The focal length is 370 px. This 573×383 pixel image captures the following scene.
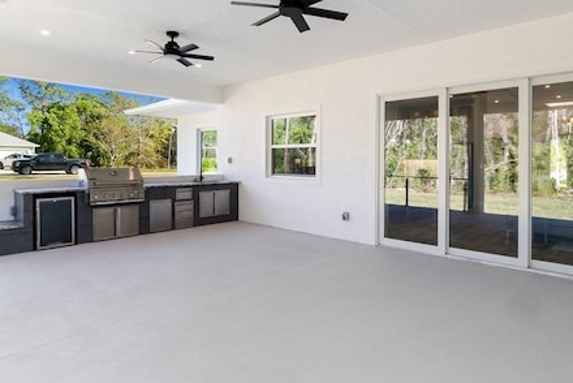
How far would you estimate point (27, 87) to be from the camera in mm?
7721

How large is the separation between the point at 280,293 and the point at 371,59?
374 cm

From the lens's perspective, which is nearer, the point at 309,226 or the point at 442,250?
the point at 442,250

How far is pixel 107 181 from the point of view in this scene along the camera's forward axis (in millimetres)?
5914

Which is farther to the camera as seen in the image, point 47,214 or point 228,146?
point 228,146

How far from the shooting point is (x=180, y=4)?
11.6 ft

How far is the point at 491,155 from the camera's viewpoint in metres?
4.57

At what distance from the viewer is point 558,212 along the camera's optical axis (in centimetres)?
422

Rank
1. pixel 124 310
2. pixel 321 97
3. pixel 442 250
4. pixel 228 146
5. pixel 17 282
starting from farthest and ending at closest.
pixel 228 146
pixel 321 97
pixel 442 250
pixel 17 282
pixel 124 310

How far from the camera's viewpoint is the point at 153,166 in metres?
11.0

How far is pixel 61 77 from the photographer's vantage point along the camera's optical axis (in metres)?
5.46

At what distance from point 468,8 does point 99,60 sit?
5256 millimetres

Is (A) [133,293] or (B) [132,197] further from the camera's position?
(B) [132,197]

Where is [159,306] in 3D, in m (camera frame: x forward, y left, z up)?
(3.24, 1.09, -0.98)

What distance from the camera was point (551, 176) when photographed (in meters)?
4.20

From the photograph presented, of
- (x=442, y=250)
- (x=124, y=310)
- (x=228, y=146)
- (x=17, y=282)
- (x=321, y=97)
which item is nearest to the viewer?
(x=124, y=310)

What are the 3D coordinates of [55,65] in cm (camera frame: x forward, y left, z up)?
(538, 353, 193)

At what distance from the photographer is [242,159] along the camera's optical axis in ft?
25.0

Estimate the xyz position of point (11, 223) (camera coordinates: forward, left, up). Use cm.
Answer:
(522, 392, -44)

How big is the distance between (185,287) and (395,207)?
3248mm

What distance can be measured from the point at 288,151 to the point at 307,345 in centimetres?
464

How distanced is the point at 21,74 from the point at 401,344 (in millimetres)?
5926

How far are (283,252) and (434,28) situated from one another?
344 centimetres
